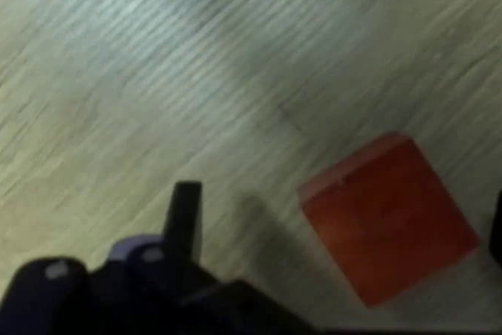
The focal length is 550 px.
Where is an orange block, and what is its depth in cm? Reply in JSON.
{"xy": [390, 223], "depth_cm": 15.9}
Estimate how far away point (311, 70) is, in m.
0.198
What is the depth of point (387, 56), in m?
0.195
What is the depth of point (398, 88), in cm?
19.5
